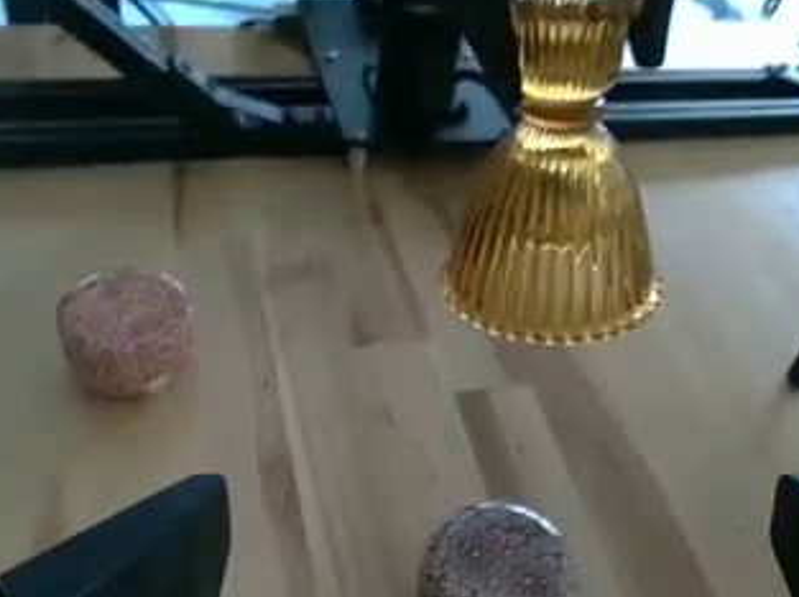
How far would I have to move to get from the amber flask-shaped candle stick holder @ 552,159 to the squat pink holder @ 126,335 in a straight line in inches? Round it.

9 inches.

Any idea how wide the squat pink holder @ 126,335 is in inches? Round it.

2 inches.

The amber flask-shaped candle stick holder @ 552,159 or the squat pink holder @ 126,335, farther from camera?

The squat pink holder.

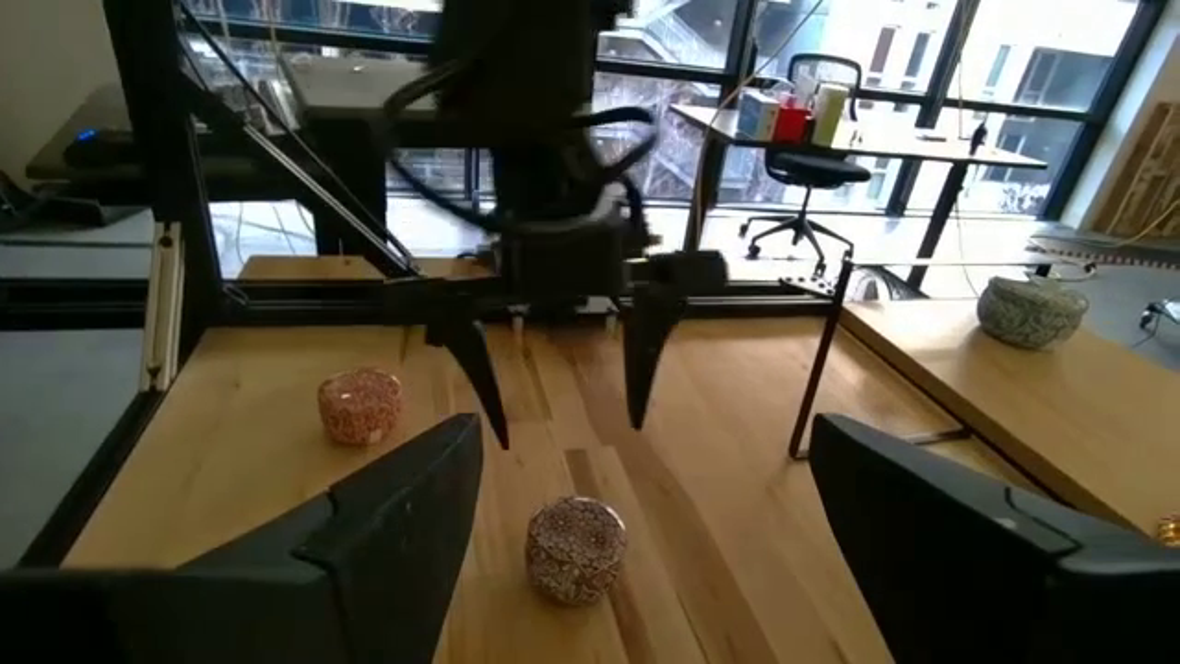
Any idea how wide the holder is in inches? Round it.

2 inches.

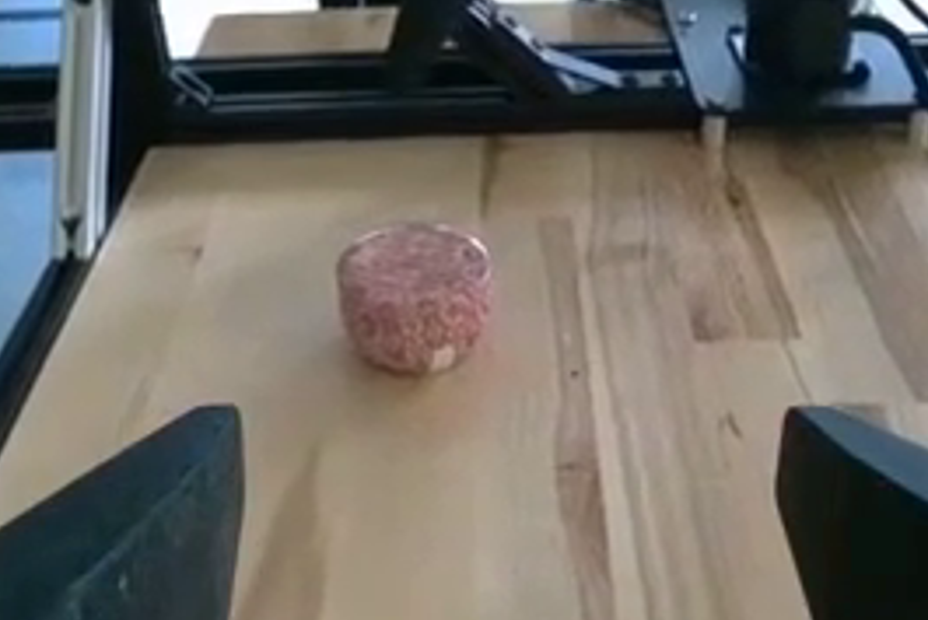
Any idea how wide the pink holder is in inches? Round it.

2 inches.

